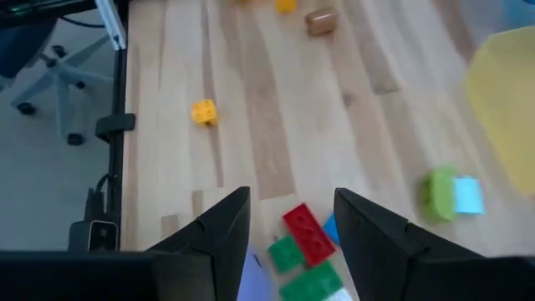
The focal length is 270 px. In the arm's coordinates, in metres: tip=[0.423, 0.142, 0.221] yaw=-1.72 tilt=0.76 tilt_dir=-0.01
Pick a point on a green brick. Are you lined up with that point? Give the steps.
Green brick: at (285, 252)
Spot straight below the gripper: (301, 239)
Error right in the image ≈ -0.018 m
Error up in the image ≈ -0.013 m
Image right, in the arm's axes = (cos(yaw), sin(yaw)) = (cos(-1.72), sin(-1.72)) = (-0.149, -0.989)
Image up, in the arm's axes = (-sin(yaw), cos(yaw)) = (0.989, -0.149)
Move = error right × image right + error up × image up = -0.018 × (-0.149, -0.989) + (-0.013) × (0.989, -0.149) = (-0.010, 0.020) m
New position = tip + move = (0.423, 0.142) + (-0.010, 0.020) = (0.413, 0.162) m
Distance to move = √((-0.010)² + 0.020²) = 0.022 m
Lined up (within 0.02 m)? 0.022 ≥ 0.02, so no
